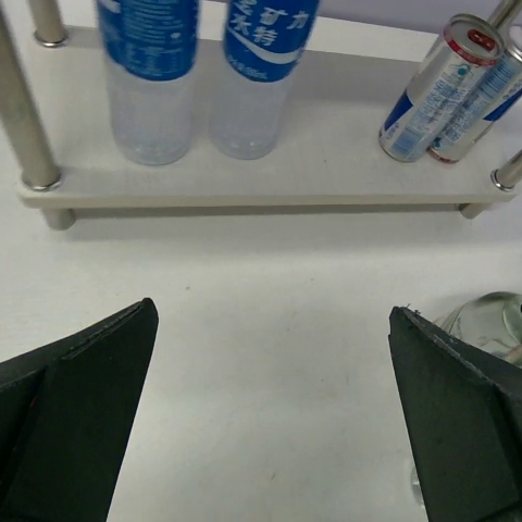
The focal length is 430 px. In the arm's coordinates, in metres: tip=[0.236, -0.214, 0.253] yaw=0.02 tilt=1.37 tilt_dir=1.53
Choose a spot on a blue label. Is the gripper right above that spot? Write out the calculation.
Blue label: pixel (266, 32)
Spot straight below the gripper: (196, 411)
Gap right in the image ≈ -0.001 m
Gap up in the image ≈ 0.208 m
Image right, in the arm's axes = (cos(yaw), sin(yaw)) = (cos(0.02), sin(0.02)) = (1.000, 0.020)
Image up, in the arm's axes = (-sin(yaw), cos(yaw)) = (-0.020, 1.000)
Move = gap right * image right + gap up * image up = -0.001 * (1.000, 0.020) + 0.208 * (-0.020, 1.000) = (-0.005, 0.208) m
Target = tip + move = (0.236, -0.214) + (-0.005, 0.208) = (0.231, -0.006) m
Length of the move = sqrt((-0.005)^2 + 0.208^2) = 0.208 m
Lined up (within 0.02 m)? 0.208 >= 0.02, so no
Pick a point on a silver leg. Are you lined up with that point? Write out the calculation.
Silver leg: pixel (52, 35)
Spot straight below the gripper: (196, 411)
Gap right in the image ≈ -0.175 m
Gap up in the image ≈ 0.308 m
Image right, in the arm's axes = (cos(yaw), sin(yaw)) = (cos(0.02), sin(0.02)) = (1.000, 0.020)
Image up, in the arm's axes = (-sin(yaw), cos(yaw)) = (-0.020, 1.000)
Move = gap right * image right + gap up * image up = -0.175 * (1.000, 0.020) + 0.308 * (-0.020, 1.000) = (-0.181, 0.304) m
Target = tip + move = (0.236, -0.214) + (-0.181, 0.304) = (0.055, 0.090) m
Length of the move = sqrt((-0.181)^2 + 0.304^2) = 0.354 m
Lined up (within 0.02 m)? 0.354 >= 0.02, so no
